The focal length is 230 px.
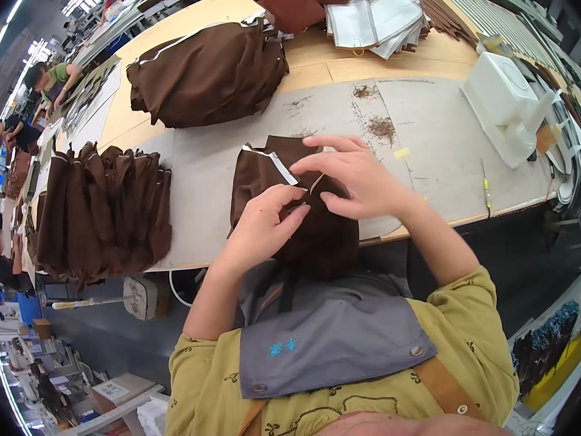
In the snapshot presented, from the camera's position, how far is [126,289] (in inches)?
41.52

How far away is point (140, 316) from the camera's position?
3.381 ft

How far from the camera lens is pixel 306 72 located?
47.4 centimetres

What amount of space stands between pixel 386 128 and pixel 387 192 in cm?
24.2

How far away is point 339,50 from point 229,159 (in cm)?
40.6

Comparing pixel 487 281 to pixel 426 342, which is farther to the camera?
pixel 487 281

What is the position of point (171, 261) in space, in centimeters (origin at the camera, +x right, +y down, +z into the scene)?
(-26.7, 9.9, 44.7)

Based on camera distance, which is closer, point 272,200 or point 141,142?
point 272,200

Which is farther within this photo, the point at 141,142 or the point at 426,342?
the point at 141,142

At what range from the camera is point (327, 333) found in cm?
24.1

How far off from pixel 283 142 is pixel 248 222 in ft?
0.789

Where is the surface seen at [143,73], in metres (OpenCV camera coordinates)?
(-0.337, -0.330, 0.349)

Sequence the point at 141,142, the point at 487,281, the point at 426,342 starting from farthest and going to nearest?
the point at 141,142 → the point at 487,281 → the point at 426,342

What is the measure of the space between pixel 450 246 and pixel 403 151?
22.4 centimetres

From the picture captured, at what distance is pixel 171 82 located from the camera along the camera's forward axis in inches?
14.15

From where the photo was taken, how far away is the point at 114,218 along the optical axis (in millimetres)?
300

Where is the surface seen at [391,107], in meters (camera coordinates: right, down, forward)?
(0.226, -0.245, 0.421)

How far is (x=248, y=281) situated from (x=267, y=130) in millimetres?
362

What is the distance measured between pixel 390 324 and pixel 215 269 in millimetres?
233

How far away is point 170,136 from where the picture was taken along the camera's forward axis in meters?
0.513

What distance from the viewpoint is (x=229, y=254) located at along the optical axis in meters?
0.271

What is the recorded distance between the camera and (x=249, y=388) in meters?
0.184

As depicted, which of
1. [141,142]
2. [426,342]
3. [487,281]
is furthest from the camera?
[141,142]
